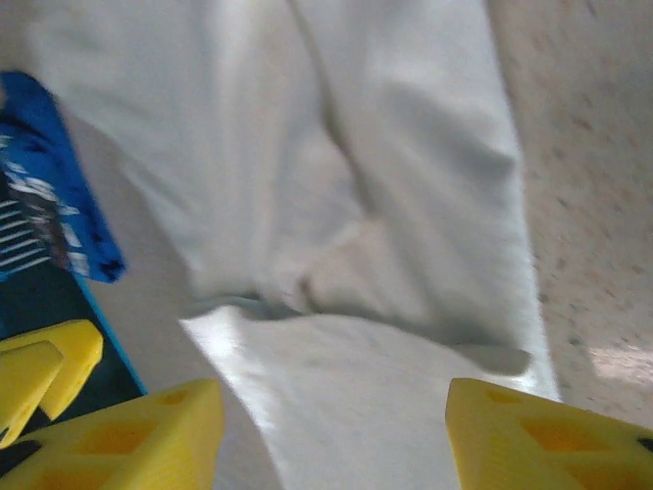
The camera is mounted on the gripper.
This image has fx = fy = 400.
The white cloth at (408, 154) lies ahead of the gripper tips, along the gripper axis, by 7.4 centimetres.
Aligning the claw with the white cloth at (408, 154) in the gripper's frame takes 2.7 centimetres to the right and 4.0 centimetres up.
